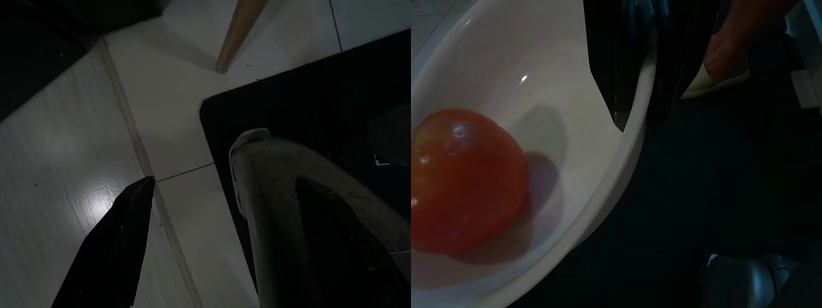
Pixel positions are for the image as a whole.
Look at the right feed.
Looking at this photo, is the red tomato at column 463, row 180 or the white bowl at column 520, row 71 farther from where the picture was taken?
white bowl
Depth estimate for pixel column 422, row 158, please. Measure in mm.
96
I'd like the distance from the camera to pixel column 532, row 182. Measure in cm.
13.1
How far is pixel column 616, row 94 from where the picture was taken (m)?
0.070
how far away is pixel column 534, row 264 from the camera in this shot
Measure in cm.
6.8
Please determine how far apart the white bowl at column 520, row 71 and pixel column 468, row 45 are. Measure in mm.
34
